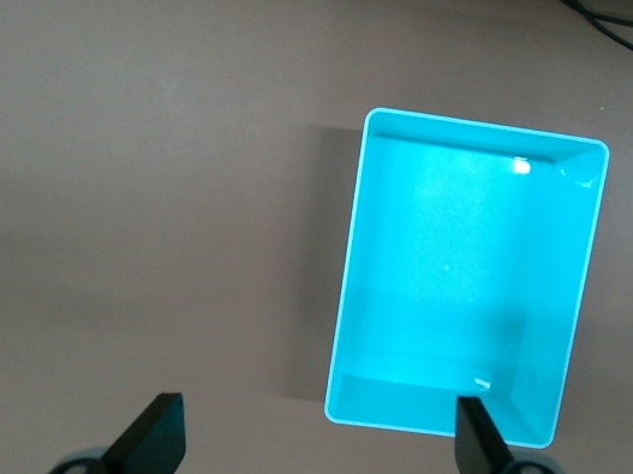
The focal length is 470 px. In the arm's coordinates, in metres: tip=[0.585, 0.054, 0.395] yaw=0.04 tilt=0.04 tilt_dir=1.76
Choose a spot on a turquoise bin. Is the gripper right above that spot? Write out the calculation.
Turquoise bin: at (476, 213)
Going straight down, the gripper lands at: (344, 263)
Error right in the picture ≈ 0.158 m
Error up in the picture ≈ 0.060 m
Picture right, in the arm's axes = (cos(yaw), sin(yaw)) = (cos(0.04), sin(0.04)) = (0.999, 0.040)
Picture up, in the arm's axes = (-sin(yaw), cos(yaw)) = (-0.040, 0.999)
Move = error right · picture right + error up · picture up = 0.158 · (0.999, 0.040) + 0.060 · (-0.040, 0.999) = (0.155, 0.066) m
New position = tip + move = (0.585, 0.054) + (0.155, 0.066) = (0.740, 0.120) m
Length of the move = √(0.155² + 0.066²) = 0.168 m
Lined up (within 0.02 m)? 0.168 ≥ 0.02, so no
